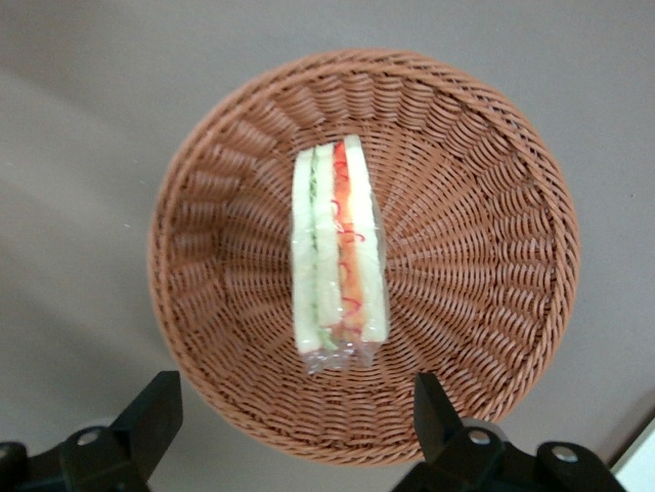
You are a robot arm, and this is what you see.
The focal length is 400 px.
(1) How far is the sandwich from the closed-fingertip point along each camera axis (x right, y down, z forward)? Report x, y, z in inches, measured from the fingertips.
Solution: (0.7, -2.2, 2.4)
